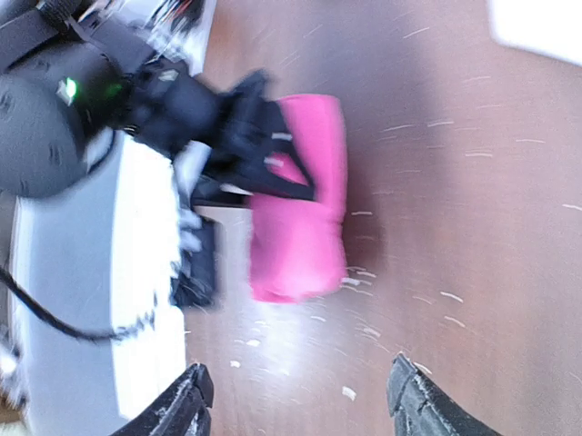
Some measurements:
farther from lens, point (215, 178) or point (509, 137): Point (509, 137)
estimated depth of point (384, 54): 302 mm
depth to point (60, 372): 375 mm
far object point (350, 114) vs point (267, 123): Point (350, 114)
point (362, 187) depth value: 282 mm
